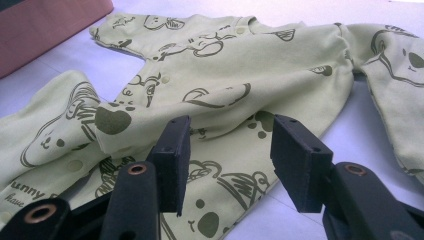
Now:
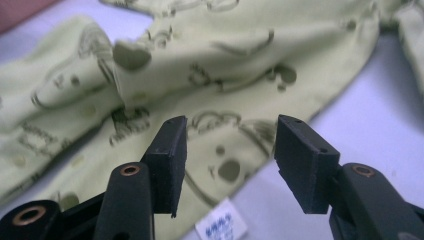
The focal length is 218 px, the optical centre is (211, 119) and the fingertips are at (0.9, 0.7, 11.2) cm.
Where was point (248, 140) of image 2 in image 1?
[227, 192]
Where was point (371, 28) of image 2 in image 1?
[346, 74]
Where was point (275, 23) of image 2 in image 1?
[256, 69]
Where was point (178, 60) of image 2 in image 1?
[158, 118]
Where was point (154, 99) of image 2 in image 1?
[139, 150]
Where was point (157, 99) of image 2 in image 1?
[142, 150]
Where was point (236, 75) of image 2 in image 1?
[217, 125]
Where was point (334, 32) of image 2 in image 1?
[311, 79]
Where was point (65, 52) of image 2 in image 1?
[56, 108]
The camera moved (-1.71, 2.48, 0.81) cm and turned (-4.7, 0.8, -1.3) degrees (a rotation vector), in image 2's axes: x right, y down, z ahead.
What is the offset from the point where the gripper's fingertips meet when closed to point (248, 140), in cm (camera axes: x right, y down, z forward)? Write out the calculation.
Same point in image 1: (227, 192)
Lens distortion: small
With the camera's turn undone = (227, 192) rotated by (4.7, -0.8, 1.3) degrees = (222, 173)
Shift in y = 173 − 140 = 33 px
Pixels from centre = 173 − 119 = 54 px
Depth = (focal length × move down − pixels from centre × move ahead) ÷ shift = (218 × 2.48 − 54 × 0.81) ÷ 33 = (540.64 − 43.74) ÷ 33 = 496.9 ÷ 33 = 15.1 cm
Right of the camera = (x − centre x) × depth ÷ focal length = (248 − 211) × 15.1 ÷ 218 = 2.6 cm
Down from the camera = (y − centre y) × depth ÷ focal length = (140 − 119) × 15.1 ÷ 218 = 1.5 cm
From the fingertips = (right, down, depth) − fingertips = (2.6, 1.5, 15.1) − (0.9, 0.7, 11.2) = (1.7, 0.8, 3.9) cm
Is that point where the fingertips would close? no
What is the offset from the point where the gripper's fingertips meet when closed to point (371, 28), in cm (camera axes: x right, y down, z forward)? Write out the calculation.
Same point in image 1: (346, 74)
Lens distortion: small
With the camera's turn undone = (346, 74) rotated by (4.7, -0.8, 1.3) degrees = (346, 59)
Shift in y = 59 − 28 = 31 px
Pixels from centre = 59 − 119 = -60 px
Depth = (focal length × move down − pixels from centre × move ahead) ÷ shift = (218 × 2.48 − (-60) × 0.81) ÷ 31 = (540.64 − (-48.6)) ÷ 31 = 589.24 ÷ 31 = 19.0 cm
Right of the camera ≈ 14.1 cm
Down from the camera ≈ -8.0 cm
From the fingertips = (right, down, depth) − fingertips = (14.1, -8.0, 19.0) − (0.9, 0.7, 11.2) = (13.2, -8.7, 7.8) cm
Is that point where the fingertips would close? no
